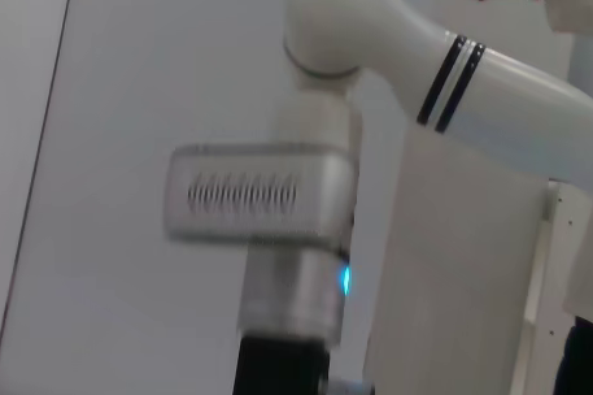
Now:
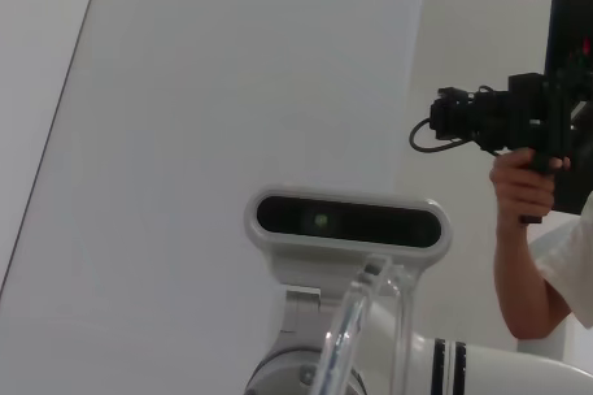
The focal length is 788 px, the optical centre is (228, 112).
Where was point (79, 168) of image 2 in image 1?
out of view
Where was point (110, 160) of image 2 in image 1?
out of view
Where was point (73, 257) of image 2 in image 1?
[115, 66]
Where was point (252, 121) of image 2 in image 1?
out of view
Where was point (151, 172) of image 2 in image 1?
out of view
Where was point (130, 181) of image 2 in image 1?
out of view
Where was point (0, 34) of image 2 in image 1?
out of view
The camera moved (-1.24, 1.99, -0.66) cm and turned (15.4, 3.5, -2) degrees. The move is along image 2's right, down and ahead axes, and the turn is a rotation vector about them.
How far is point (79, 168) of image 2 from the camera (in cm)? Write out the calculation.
Match in image 1: out of view, so can't triangulate
Estimated depth ≈ 88.2 cm
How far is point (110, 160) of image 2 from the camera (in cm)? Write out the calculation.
Match in image 1: out of view, so can't triangulate
Estimated depth ≈ 88.4 cm
